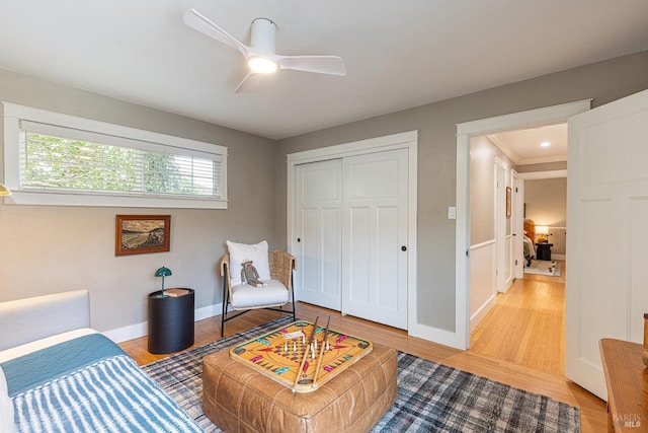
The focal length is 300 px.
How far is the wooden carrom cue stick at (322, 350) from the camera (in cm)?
153.8
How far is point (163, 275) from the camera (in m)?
2.781
